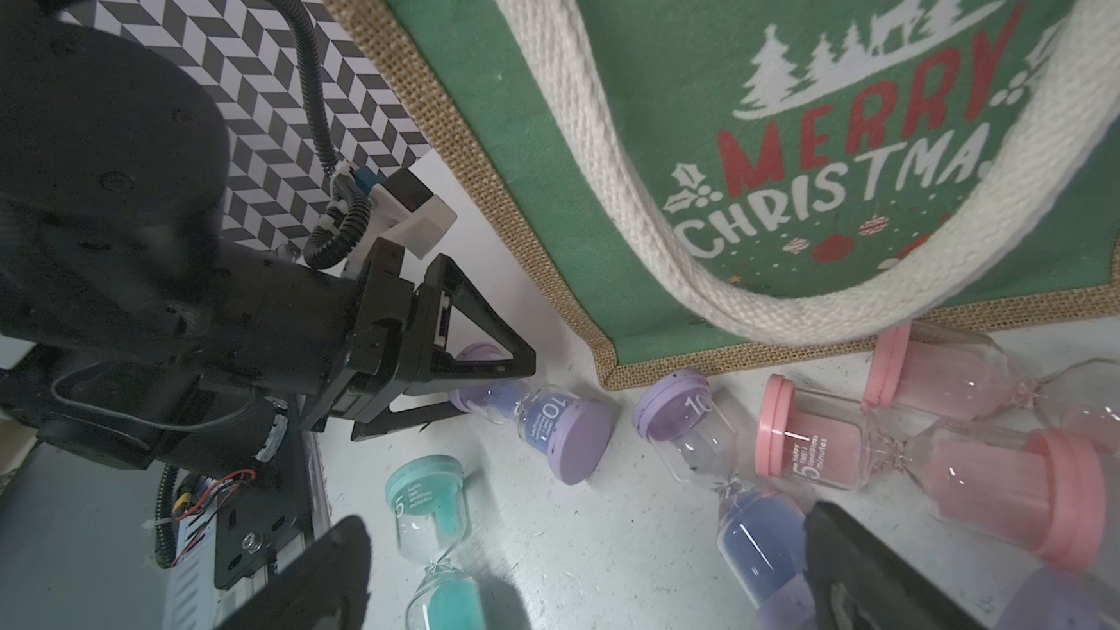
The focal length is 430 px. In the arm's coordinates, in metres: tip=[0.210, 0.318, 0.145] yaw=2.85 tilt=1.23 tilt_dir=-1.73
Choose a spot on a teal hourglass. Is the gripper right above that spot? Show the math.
Teal hourglass: pixel (440, 554)
Going straight down, the gripper lands at: (673, 624)
Gap right in the image ~ -0.117 m
Gap up in the image ~ 0.031 m
Image right, in the arm's axes = (cos(yaw), sin(yaw)) = (cos(2.85), sin(2.85)) = (-0.958, 0.287)
Image up, in the arm's axes = (-sin(yaw), cos(yaw)) = (-0.287, -0.958)
Move = gap right * image right + gap up * image up = -0.117 * (-0.958, 0.287) + 0.031 * (-0.287, -0.958) = (0.103, -0.063) m
Goal = tip + move = (0.210, 0.318) + (0.103, -0.063) = (0.313, 0.255) m
Distance to move = sqrt(0.103**2 + (-0.063)**2) = 0.121 m
Lined up (within 0.02 m)? 0.121 >= 0.02, so no
